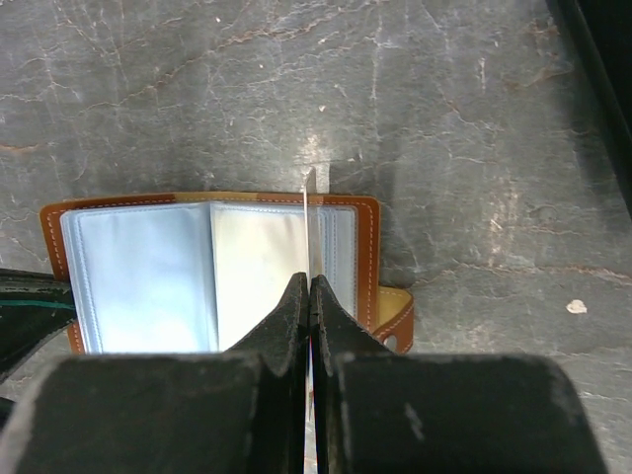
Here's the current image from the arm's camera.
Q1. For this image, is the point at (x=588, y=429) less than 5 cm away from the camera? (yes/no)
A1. yes

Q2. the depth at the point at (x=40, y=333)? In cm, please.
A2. It's about 16.7 cm away.

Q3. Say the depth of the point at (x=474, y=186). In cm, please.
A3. The depth is 16.0 cm.

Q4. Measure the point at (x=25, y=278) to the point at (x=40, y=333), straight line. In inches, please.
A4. Roughly 1.0 in.

